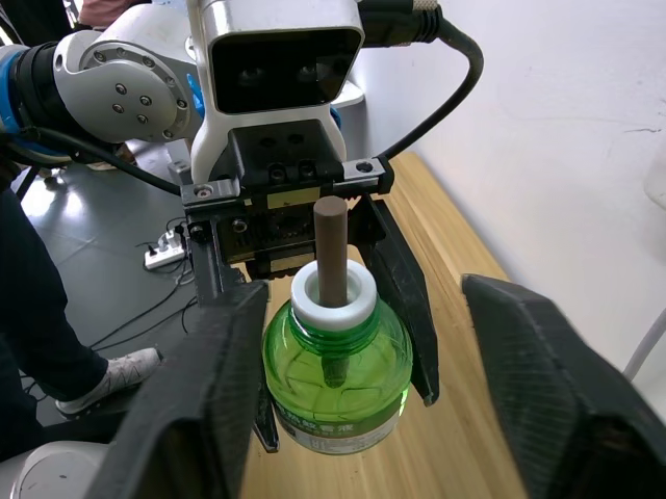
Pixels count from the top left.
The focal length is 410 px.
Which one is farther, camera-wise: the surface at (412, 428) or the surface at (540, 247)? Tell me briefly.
The surface at (540, 247).
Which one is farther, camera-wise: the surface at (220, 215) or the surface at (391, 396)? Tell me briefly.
The surface at (220, 215).
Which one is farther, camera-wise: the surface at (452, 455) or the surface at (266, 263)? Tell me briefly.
The surface at (452, 455).
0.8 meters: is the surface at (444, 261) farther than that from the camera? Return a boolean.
false
